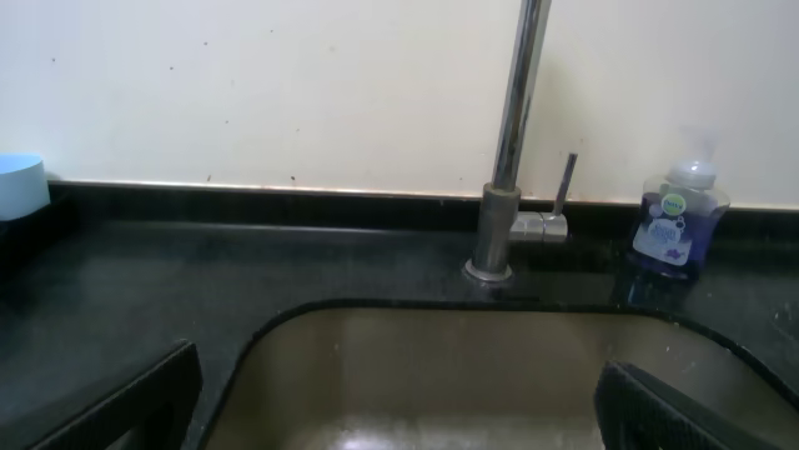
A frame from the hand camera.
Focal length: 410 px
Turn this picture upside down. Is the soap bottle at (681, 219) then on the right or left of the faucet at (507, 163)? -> left
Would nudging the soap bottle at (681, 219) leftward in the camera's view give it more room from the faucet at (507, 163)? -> no
